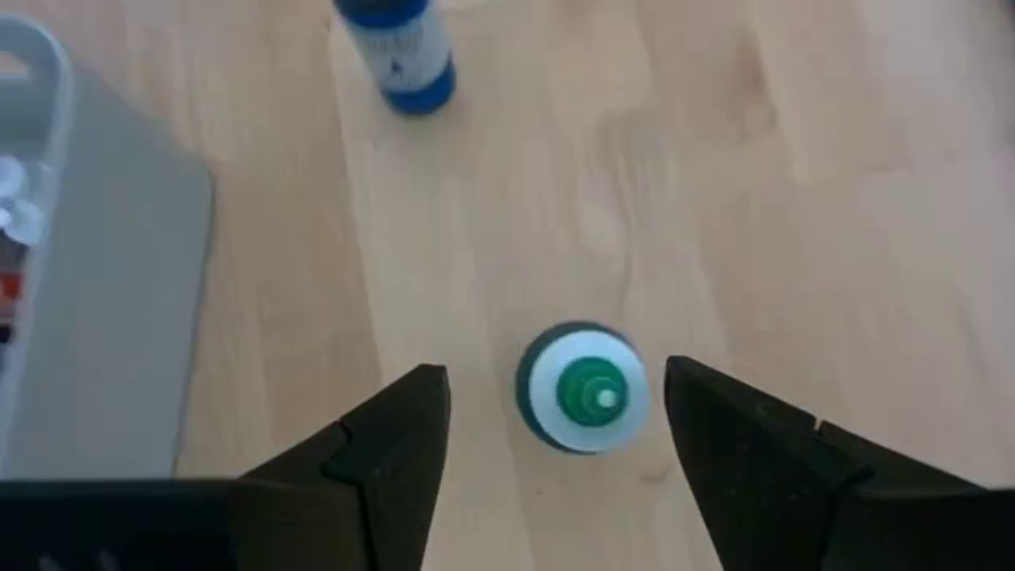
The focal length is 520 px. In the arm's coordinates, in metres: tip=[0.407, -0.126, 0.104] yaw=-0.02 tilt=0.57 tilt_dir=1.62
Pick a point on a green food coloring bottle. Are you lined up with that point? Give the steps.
Green food coloring bottle: pixel (586, 390)
Spot straight below the gripper: (560, 374)
Offset right in the image: about 0.005 m
Offset up in the image: about -0.003 m
Image right, in the arm's axes = (cos(yaw), sin(yaw)) = (cos(-0.02), sin(-0.02)) = (1.000, -0.020)
Image up, in the arm's axes = (-sin(yaw), cos(yaw)) = (0.020, 1.000)
Move = offset right * image right + offset up * image up = 0.005 * (1.000, -0.020) + (-0.003) * (0.020, 1.000) = (0.005, -0.003) m
New position = tip + move = (0.407, -0.126) + (0.005, -0.003) = (0.412, -0.129) m
Length of the move = sqrt(0.005^2 + (-0.003)^2) = 0.006 m
Lined up (within 0.02 m)? 0.006 < 0.02, so yes
